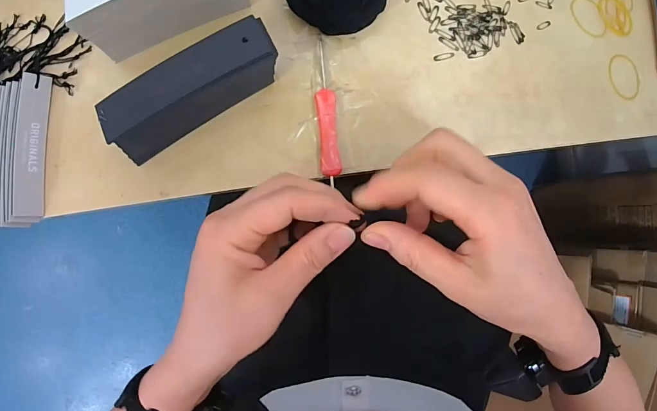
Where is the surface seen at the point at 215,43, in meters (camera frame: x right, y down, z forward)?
(-0.074, -0.107, 0.238)

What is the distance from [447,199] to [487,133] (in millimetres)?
145

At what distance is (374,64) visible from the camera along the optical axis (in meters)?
0.297

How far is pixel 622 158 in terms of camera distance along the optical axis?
77.4 cm

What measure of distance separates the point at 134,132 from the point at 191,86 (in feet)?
0.175

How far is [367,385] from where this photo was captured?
36.4 centimetres

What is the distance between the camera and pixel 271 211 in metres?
0.203

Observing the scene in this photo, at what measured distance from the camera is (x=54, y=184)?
28.8 cm

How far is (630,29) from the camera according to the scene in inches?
12.15

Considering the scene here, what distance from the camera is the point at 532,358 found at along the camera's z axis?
0.245 meters

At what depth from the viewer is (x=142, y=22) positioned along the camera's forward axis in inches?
9.82

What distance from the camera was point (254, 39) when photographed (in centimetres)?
23.5

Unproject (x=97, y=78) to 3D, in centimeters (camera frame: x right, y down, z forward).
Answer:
(-20.0, -10.9, 28.8)

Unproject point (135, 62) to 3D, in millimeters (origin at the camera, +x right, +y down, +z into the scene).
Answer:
(-162, -119, 287)
